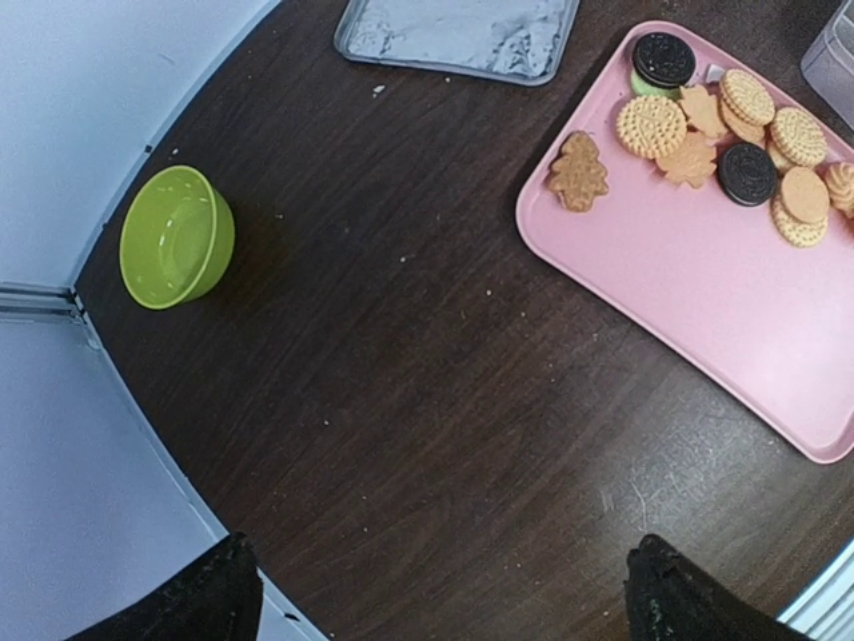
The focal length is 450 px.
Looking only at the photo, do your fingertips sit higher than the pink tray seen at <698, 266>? no
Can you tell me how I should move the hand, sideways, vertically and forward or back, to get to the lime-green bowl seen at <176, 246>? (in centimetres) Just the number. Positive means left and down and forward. [+23.1, -1.6, +27.6]
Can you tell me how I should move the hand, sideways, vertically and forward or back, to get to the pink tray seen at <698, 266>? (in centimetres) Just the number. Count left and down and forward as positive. [-16.9, -2.0, +19.6]
